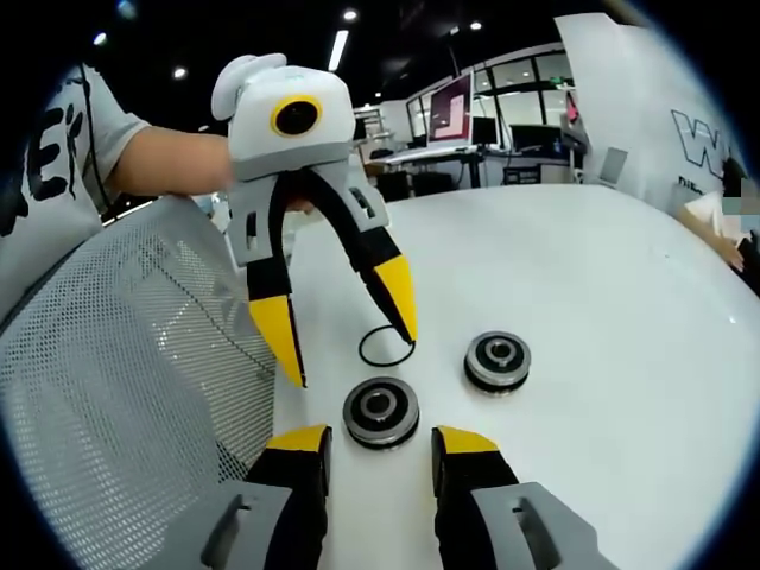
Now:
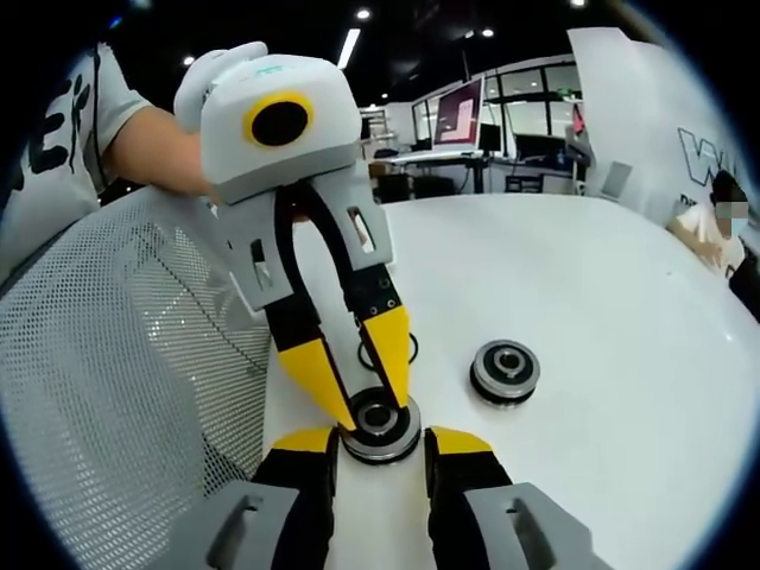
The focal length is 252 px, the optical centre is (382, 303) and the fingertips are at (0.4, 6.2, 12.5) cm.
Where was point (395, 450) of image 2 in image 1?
[396, 433]
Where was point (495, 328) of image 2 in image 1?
[489, 319]
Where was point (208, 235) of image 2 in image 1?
[213, 246]
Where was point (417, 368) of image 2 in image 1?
[413, 362]
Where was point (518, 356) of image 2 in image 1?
[509, 346]
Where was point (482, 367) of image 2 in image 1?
[475, 358]
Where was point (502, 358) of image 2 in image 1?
[494, 348]
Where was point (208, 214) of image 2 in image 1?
[210, 226]
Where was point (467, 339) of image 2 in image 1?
[460, 329]
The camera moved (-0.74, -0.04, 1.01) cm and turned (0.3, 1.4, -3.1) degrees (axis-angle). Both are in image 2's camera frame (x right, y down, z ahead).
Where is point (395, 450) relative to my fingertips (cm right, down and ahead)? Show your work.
Same point in image 1: (396, 433)
Lens distortion: too large to triangulate
Estimated depth ≈ 10.4 cm
Right of the camera ≈ 0.6 cm
Down from the camera ≈ 6.9 cm
Offset = (right, down, depth) − fingertips = (0.6, 6.9, 10.4) − (0.4, 6.2, 12.5) = (0.2, 0.7, -2.1) cm
Is that point where the fingertips would close? yes
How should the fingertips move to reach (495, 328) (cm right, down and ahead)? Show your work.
Same point in image 1: (489, 319)
Lens distortion: too large to triangulate
Estimated depth ≈ 18.4 cm
Right of the camera ≈ 9.0 cm
Down from the camera ≈ 2.0 cm
Offset = (right, down, depth) − fingertips = (9.0, 2.0, 18.4) − (0.4, 6.2, 12.5) = (8.6, -4.2, 5.9) cm
Is that point where the fingertips would close? no
